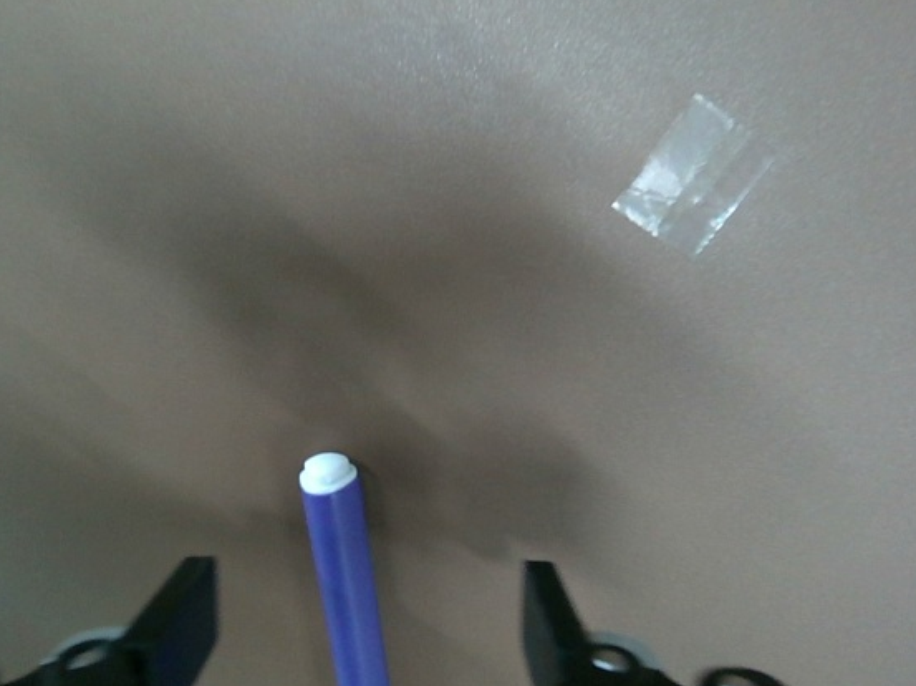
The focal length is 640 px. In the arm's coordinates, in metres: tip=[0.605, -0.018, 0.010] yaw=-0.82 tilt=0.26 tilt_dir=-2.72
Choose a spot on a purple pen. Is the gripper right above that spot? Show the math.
Purple pen: at (332, 492)
Spot straight below the gripper: (370, 579)
Error right in the picture: about -0.007 m
Error up in the picture: about 0.029 m
Picture right, in the arm's axes = (cos(yaw), sin(yaw)) = (cos(-0.82), sin(-0.82)) = (0.682, -0.731)
Picture up, in the arm's axes = (-sin(yaw), cos(yaw)) = (0.731, 0.682)
Move = error right * picture right + error up * picture up = -0.007 * (0.682, -0.731) + 0.029 * (0.731, 0.682) = (0.016, 0.025) m
Goal = tip + move = (0.605, -0.018) + (0.016, 0.025) = (0.621, 0.007) m
Distance to move = sqrt(0.016^2 + 0.025^2) = 0.030 m
Lined up (within 0.02 m)? 0.030 >= 0.02, so no
